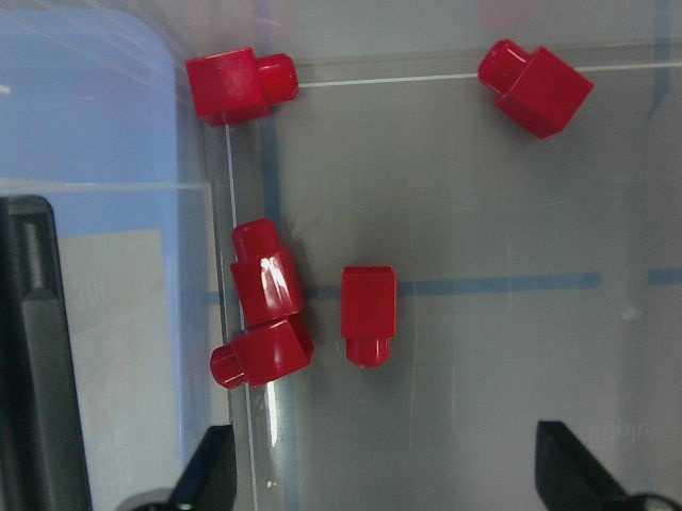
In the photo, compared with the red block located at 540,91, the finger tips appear lower.
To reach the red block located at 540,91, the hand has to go right.
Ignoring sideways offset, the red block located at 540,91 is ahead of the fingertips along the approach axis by 12.3 centimetres.
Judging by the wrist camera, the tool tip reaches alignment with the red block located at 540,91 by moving up.
